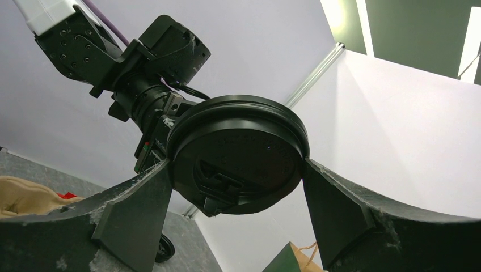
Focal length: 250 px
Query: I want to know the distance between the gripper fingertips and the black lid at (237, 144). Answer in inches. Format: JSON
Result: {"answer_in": 0.9}
